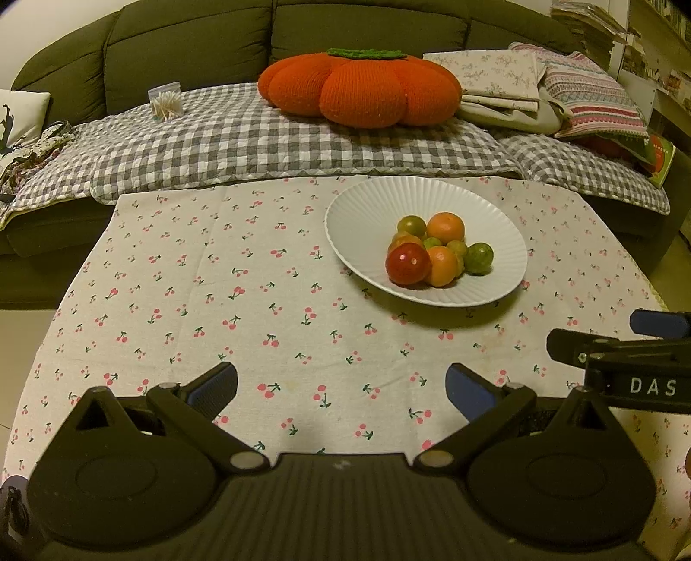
What's the distance to pixel (583, 162) from the camera position in centimetres? Format: JSON

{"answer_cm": 49.6}

Let me know the depth of the orange pumpkin cushion at pixel (359, 89). Report lengths in centimetres. Format: JSON

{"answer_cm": 39.1}

For the white ribbed plate at pixel (367, 212) and the cherry-print tablecloth at pixel (242, 302), how much farther from the camera is the first in centimetres? Format: JSON

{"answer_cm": 5.9}

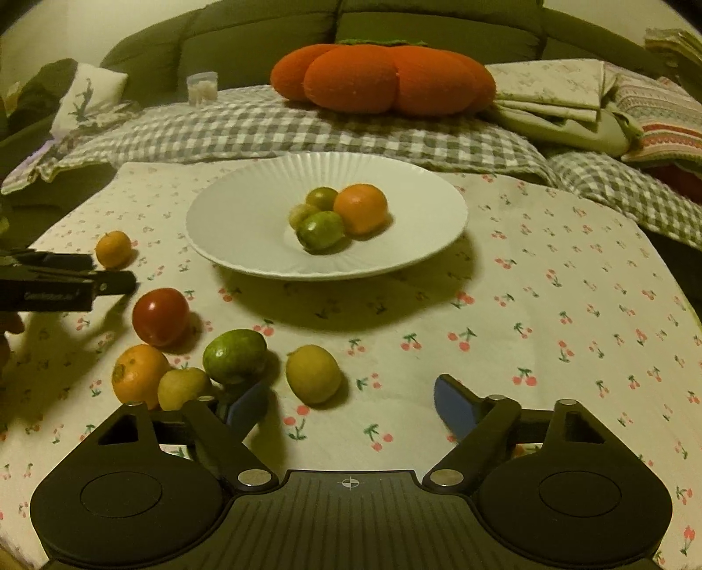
What's the distance to the glossier green fruit at pixel (235, 355) from the camera position in centimetres? Format: JSON

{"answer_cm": 12.5}

Let me know the depth of the shiny red tomato at pixel (160, 317). Report lengths in centimetres. Format: JSON

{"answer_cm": 16.0}

For pixel (219, 260) and pixel (481, 406), how much farther from the camera is the first in centimetres? Format: JSON

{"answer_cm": 7.0}

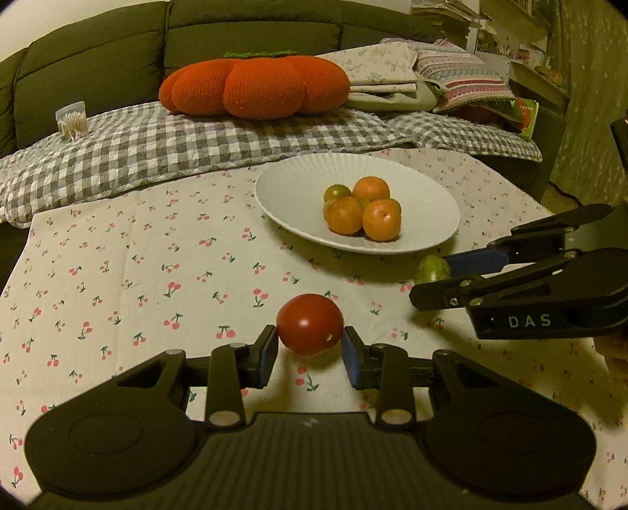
What's the distance to the cherry-print cloth at pixel (137, 255) from the camera position in centimetres? Format: JSON

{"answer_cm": 25.5}

Let me know the depth of the fruit at pixel (431, 268). Report lengths in centimetres. Format: JSON

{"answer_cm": 18.8}

For the orange pumpkin cushion at pixel (255, 88) and the red tomato at pixel (309, 325), how much farther from the camera is the first in centimetres? Format: JSON

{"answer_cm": 22.5}

